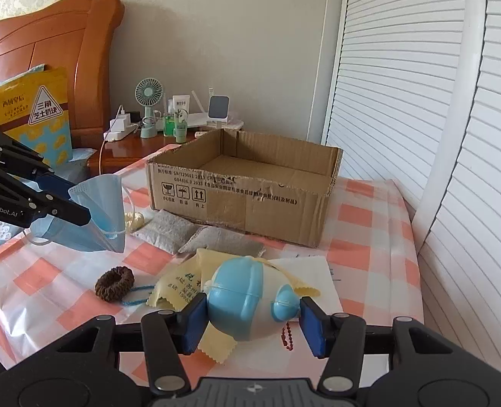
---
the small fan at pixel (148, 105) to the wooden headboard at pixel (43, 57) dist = 527 millimetres
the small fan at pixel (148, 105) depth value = 899 millimetres
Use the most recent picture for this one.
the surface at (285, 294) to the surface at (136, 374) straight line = 159 millimetres
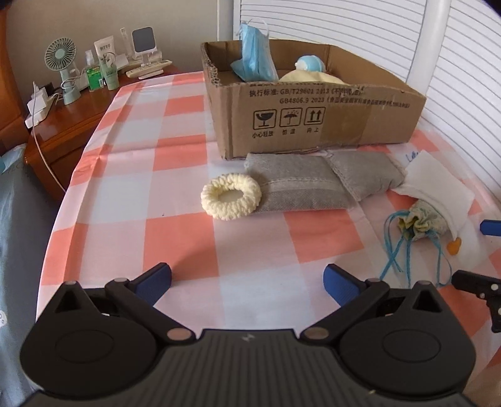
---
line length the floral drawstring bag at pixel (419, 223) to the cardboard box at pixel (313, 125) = 131 millimetres
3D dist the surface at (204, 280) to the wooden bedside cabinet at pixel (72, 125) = 497 millimetres
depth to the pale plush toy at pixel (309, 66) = 303 millimetres
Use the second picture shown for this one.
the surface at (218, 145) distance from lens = 217 millimetres
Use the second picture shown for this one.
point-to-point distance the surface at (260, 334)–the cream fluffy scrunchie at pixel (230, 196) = 126 millimetres
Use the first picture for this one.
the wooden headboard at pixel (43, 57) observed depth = 771 millimetres
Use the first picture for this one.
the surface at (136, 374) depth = 187 millimetres
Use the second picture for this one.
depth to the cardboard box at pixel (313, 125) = 204 millimetres
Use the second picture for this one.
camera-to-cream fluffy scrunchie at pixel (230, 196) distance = 177 millimetres
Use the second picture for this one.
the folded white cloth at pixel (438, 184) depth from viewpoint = 190 millimetres
